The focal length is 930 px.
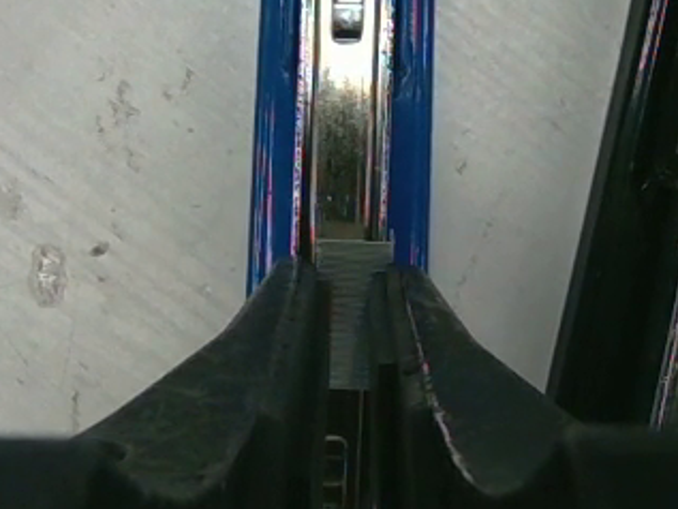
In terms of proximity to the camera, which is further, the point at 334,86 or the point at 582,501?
the point at 334,86

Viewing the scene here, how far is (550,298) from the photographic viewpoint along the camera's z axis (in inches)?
7.36

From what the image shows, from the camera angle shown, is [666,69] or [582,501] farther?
[666,69]

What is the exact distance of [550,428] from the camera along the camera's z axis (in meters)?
0.083

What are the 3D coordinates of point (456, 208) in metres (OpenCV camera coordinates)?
(0.023, -0.009, 0.184)

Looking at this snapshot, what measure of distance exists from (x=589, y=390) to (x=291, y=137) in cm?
7.4

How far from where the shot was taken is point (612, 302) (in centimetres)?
17.5

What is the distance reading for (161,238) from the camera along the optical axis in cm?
18.6

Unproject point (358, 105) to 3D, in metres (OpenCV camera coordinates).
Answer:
(0.003, -0.025, 0.154)

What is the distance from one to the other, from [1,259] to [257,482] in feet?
0.435

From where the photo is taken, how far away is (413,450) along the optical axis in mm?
83

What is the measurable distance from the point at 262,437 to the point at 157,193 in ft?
0.367

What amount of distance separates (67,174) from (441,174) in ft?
0.242

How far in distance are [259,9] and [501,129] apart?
0.053m

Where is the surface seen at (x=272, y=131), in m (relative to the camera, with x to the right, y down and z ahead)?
(-0.012, -0.022, 0.167)

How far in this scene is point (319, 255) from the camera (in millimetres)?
155

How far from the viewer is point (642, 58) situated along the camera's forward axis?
0.171 metres

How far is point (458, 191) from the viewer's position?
0.183 metres

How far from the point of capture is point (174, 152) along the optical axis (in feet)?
0.599

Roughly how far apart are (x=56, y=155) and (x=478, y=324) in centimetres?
9.0
